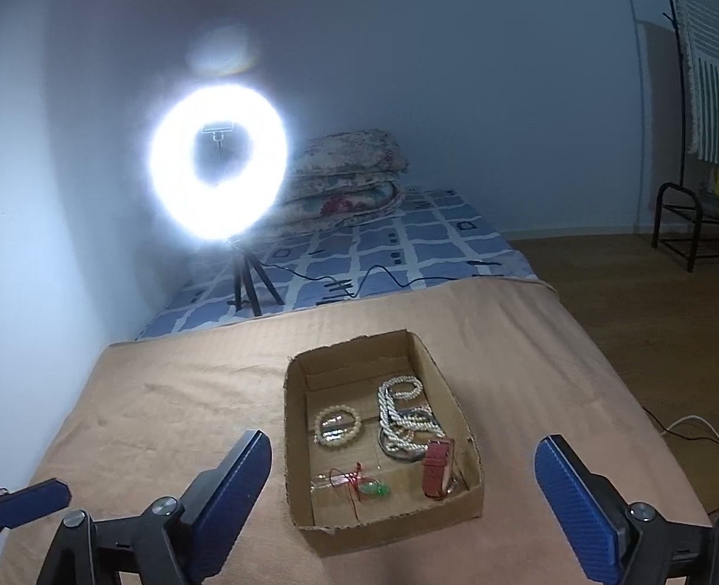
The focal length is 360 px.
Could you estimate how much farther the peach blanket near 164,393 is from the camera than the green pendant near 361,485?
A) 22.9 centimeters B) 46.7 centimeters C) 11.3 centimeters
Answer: A) 22.9 centimeters
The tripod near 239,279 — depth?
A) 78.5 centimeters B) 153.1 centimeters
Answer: A) 78.5 centimeters
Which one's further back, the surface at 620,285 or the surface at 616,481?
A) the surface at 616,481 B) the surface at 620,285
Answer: B) the surface at 620,285
